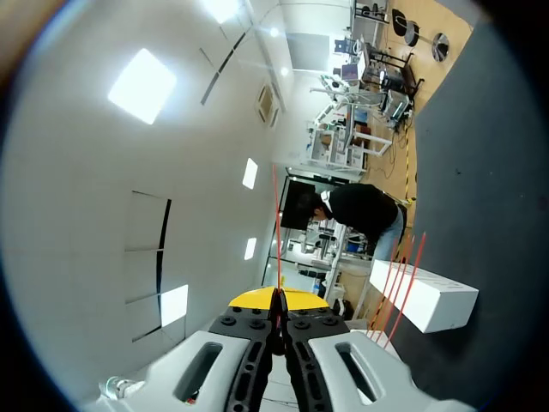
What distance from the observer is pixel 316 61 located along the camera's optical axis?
13.570 feet

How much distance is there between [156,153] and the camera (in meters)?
1.46

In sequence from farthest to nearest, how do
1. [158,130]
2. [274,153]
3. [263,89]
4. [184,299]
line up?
[274,153] > [263,89] > [184,299] > [158,130]

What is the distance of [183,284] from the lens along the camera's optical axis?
2.27 m

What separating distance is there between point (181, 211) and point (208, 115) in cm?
131.8

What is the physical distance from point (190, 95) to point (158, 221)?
1506mm

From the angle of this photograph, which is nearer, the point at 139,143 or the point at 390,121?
the point at 139,143

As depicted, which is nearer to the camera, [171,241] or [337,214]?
[337,214]

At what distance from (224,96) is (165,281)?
2.72 metres

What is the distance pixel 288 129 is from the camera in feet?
16.14

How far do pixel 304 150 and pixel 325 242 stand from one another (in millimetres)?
2777

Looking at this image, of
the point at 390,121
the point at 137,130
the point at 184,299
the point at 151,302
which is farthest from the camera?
the point at 184,299

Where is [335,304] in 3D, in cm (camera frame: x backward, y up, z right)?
(-297.8, -178.4, 107.0)

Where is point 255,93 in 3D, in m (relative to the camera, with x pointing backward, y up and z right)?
(-3.111, 2.352, -0.489)

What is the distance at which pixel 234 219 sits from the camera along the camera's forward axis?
11.919 feet

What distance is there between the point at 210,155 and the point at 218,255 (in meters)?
1.86

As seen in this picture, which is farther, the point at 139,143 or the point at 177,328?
the point at 177,328

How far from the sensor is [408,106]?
1.61m

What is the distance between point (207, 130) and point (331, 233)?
2.11 meters

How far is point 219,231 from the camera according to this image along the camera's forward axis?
312.9 centimetres

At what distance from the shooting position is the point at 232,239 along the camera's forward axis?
12.259ft

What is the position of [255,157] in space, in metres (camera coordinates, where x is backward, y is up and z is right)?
(-3.915, 1.174, -0.540)

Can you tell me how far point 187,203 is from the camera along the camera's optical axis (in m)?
2.14
